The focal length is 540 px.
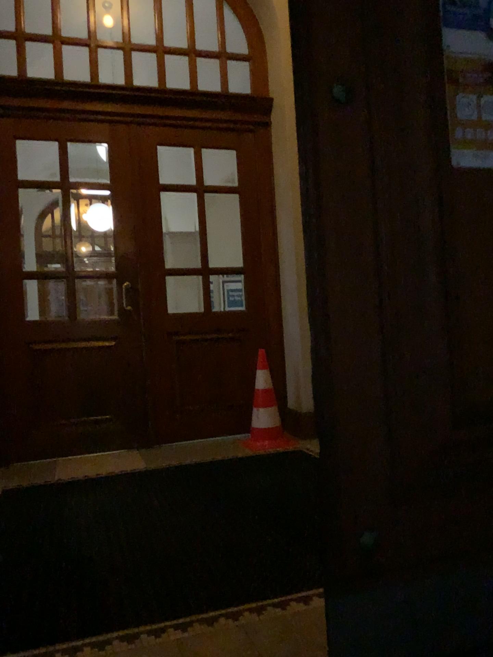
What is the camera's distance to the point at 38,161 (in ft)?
13.9

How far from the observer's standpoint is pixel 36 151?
4215 millimetres

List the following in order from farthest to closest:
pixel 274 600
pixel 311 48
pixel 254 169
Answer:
pixel 254 169, pixel 274 600, pixel 311 48

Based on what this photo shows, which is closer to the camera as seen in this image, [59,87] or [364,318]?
[364,318]

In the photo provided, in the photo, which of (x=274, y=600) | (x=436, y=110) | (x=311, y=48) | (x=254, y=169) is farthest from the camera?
(x=254, y=169)

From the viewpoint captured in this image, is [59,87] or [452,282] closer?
[452,282]

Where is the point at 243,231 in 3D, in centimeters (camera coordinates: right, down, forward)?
(-1, -79, 476)

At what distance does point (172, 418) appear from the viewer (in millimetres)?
4445

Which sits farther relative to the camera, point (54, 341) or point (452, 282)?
point (54, 341)

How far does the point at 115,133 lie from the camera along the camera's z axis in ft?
14.4

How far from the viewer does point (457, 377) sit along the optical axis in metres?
1.38

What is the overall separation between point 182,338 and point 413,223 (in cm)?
329

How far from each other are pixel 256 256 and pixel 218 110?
4.15 feet

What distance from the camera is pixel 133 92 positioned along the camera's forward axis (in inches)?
172

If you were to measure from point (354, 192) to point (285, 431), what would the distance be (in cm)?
350

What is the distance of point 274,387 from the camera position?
4742mm

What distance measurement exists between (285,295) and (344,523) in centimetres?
341

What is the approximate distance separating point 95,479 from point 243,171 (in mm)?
2831

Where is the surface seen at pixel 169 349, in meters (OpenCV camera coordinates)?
(-0.62, 0.23, 4.47)

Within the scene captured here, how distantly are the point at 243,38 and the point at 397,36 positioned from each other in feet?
12.3

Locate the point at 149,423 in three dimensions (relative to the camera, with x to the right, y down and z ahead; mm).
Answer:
(-777, 824, 4383)

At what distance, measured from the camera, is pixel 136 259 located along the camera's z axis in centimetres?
441

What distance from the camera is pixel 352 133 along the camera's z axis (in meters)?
1.34
